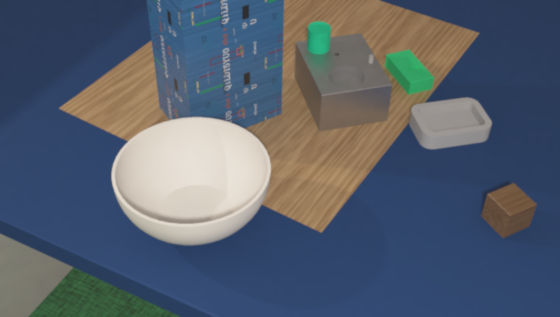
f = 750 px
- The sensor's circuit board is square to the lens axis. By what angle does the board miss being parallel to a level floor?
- 47°
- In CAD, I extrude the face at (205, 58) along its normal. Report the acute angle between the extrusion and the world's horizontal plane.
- 0°
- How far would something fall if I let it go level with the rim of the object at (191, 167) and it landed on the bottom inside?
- 6 centimeters
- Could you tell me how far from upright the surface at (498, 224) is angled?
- 0°
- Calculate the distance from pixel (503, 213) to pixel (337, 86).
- 24 centimeters
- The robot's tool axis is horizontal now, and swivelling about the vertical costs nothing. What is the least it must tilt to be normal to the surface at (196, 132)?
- 12°
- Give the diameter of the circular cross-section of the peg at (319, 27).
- 3 centimeters
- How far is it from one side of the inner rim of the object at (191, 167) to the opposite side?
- 15 centimeters
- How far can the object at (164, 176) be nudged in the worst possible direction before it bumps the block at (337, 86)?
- 12 centimeters
